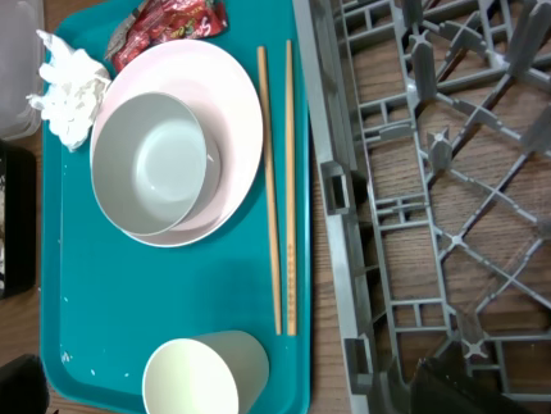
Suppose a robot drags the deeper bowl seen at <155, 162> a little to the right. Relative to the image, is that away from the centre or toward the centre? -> toward the centre
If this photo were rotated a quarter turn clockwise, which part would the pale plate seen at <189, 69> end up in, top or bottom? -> top
